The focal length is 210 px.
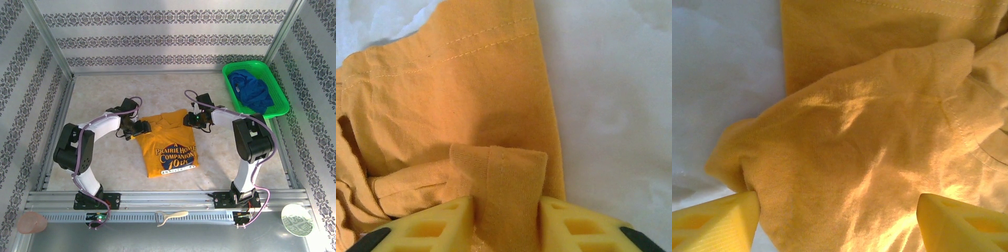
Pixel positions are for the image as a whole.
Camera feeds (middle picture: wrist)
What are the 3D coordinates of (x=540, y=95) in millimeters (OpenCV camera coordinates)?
(16, -14, 90)

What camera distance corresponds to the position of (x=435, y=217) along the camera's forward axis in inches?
2.84

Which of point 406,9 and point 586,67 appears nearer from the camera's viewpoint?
point 586,67

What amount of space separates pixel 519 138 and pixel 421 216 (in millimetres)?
50

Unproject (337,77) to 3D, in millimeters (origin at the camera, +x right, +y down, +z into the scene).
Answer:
(-119, -36, 147)

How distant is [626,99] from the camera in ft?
0.265

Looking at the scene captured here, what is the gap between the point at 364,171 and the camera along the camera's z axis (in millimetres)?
135

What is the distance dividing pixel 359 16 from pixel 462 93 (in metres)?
0.120

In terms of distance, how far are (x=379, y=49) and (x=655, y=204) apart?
169mm

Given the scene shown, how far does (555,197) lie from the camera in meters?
0.092

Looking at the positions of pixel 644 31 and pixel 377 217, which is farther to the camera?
pixel 377 217

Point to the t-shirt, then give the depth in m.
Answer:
(451, 94), 0.105 m

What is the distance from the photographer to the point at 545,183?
3.60 inches

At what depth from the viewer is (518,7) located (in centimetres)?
8.8

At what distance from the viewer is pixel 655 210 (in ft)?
0.266

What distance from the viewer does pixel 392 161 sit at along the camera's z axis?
0.129 m

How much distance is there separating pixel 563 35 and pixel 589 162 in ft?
0.184

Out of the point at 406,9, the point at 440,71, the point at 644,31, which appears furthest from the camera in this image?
the point at 406,9
